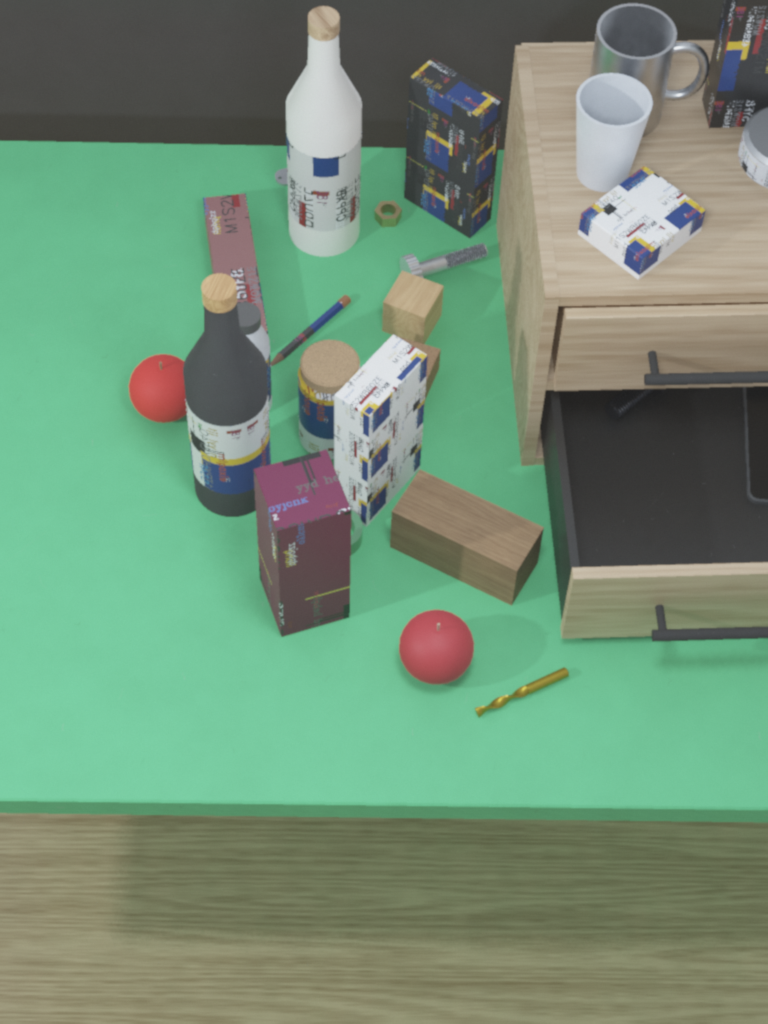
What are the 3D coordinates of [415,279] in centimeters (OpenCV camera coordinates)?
(3.2, -23.9, 201.7)

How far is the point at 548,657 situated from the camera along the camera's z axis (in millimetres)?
1828

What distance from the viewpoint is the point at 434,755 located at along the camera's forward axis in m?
1.770

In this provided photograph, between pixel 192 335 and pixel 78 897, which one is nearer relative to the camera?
pixel 192 335

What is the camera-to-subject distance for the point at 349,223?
2.066 meters

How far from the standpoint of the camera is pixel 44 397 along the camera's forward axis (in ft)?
6.499

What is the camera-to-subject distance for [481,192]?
2.066 metres

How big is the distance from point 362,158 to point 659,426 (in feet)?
1.571

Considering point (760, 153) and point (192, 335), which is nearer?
point (760, 153)

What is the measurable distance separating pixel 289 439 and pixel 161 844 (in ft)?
2.680

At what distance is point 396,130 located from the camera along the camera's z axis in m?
2.422

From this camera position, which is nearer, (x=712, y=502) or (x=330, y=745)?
(x=330, y=745)

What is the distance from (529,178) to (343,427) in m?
0.291

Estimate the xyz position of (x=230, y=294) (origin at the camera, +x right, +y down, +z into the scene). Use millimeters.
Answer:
(-131, -186, 1672)

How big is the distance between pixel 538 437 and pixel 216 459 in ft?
1.101

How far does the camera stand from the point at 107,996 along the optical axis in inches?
96.58

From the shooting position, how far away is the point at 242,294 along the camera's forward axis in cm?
201.3
